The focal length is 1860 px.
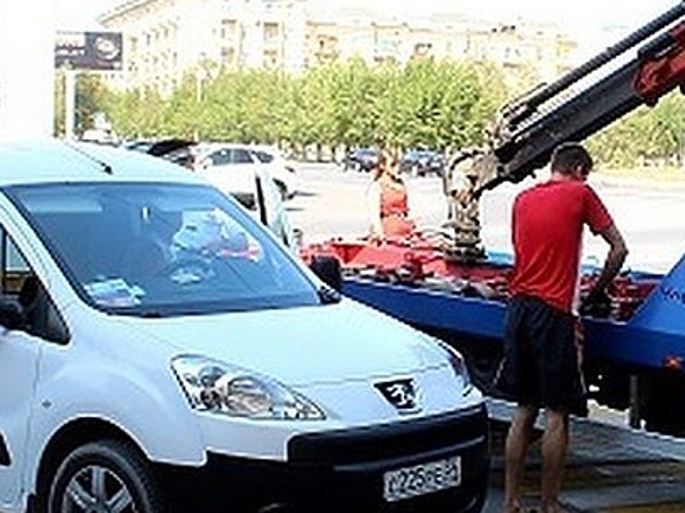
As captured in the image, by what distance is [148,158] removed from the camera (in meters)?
9.52

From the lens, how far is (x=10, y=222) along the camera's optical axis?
27.5ft

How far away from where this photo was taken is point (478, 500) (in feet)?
26.9

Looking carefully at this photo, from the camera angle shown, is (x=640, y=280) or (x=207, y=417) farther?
(x=640, y=280)

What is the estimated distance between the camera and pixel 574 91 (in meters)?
12.2

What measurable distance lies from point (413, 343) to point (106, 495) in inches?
60.2

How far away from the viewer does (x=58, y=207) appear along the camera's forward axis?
858cm

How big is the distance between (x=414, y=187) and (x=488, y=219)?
111 ft

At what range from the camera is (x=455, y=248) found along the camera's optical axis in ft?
41.0

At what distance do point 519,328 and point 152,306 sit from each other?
6.87ft

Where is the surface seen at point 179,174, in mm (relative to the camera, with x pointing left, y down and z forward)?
(807, -412, 9356)

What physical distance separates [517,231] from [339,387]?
187cm

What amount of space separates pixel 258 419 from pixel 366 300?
13.8 ft

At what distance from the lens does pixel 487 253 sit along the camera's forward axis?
492 inches

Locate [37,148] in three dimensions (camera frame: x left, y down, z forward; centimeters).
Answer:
(147, -52, 918)

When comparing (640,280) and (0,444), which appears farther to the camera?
(640,280)

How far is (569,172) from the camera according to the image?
9.50 meters

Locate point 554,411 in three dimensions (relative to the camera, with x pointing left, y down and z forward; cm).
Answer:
(-106, 78, 926)

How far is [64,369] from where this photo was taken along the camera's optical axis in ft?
25.8

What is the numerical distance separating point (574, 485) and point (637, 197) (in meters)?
51.4
